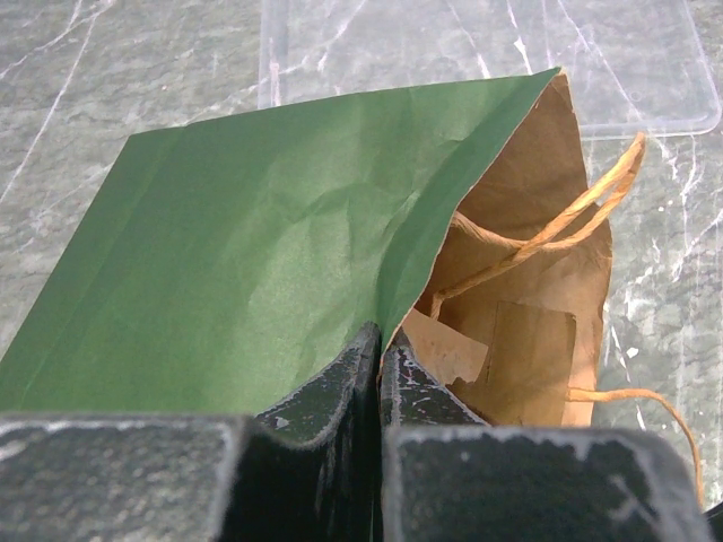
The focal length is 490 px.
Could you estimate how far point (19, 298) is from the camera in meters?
0.385

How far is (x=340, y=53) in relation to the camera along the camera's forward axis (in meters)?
0.440

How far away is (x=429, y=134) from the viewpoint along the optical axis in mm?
169

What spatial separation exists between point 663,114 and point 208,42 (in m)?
0.408

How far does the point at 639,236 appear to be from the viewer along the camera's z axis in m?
0.363

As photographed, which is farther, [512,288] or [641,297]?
[641,297]

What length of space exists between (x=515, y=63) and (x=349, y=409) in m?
0.424

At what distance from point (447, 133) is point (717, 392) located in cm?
30.3

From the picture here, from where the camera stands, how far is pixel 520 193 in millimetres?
178

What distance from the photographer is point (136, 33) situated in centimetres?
46.3

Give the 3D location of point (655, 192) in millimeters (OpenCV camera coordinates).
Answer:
(239, -64, 375)

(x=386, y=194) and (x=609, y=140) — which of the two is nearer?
(x=386, y=194)

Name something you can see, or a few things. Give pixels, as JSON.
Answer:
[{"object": "clear plastic sheet", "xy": [491, 58]}]

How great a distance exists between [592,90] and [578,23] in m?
0.077

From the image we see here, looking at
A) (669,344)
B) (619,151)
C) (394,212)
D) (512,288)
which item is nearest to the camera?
(394,212)

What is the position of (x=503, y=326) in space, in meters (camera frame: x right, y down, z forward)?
(0.066, 0.026, 0.222)

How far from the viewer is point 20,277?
39.1 cm

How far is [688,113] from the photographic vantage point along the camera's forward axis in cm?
39.5
